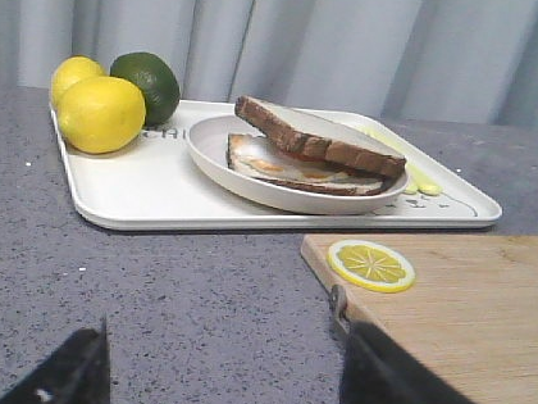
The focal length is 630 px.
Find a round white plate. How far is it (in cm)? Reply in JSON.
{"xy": [209, 135], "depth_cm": 59.6}
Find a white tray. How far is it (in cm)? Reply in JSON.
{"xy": [146, 186], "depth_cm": 50.7}
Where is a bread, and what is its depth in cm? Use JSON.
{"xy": [300, 132], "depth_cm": 48.0}
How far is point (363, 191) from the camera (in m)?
0.52
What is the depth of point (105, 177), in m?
0.51
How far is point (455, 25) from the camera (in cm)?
81.7
